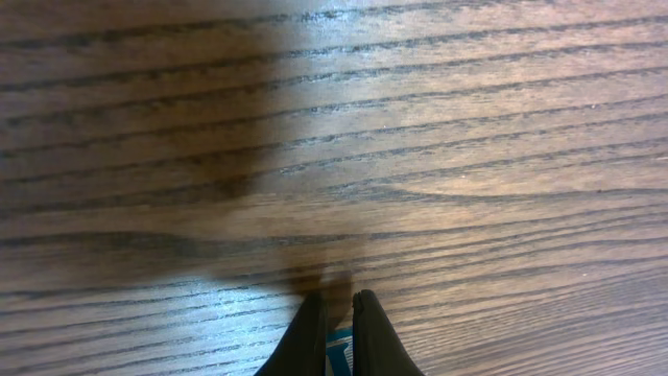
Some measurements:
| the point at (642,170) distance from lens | 12.1 cm |
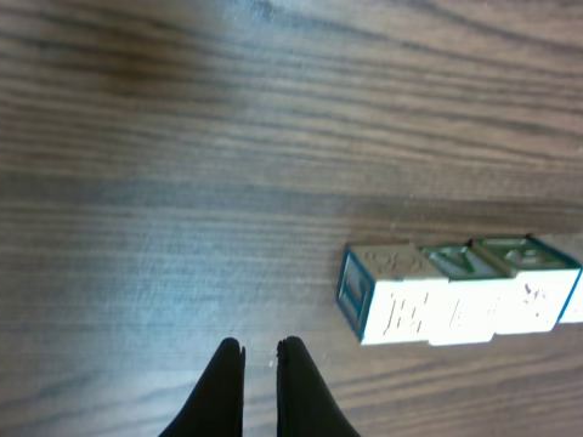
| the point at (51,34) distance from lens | 11.3 cm |
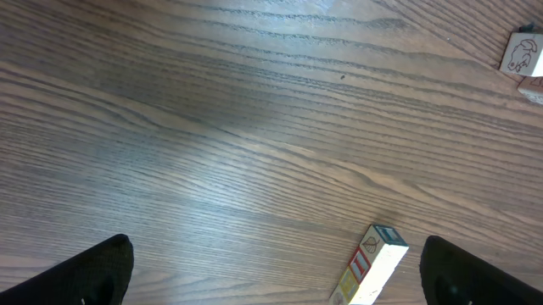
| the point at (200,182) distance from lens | 23.0 cm |
